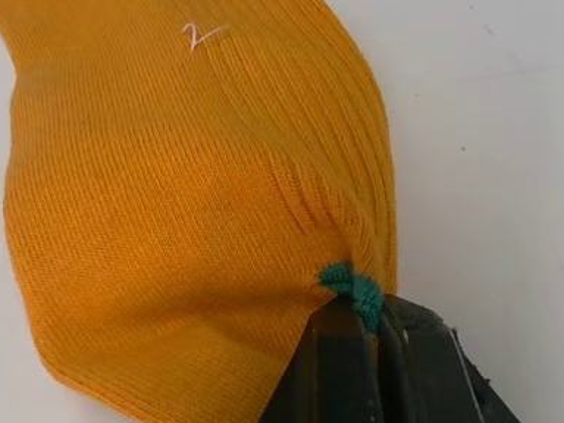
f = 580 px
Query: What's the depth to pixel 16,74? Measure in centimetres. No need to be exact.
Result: 16
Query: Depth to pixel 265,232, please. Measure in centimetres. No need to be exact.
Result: 10
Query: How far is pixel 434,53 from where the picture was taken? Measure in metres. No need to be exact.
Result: 0.13
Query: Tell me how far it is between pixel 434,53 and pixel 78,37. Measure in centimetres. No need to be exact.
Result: 9
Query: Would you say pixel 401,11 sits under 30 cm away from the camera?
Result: Yes
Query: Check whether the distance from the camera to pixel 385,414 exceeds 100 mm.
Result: No
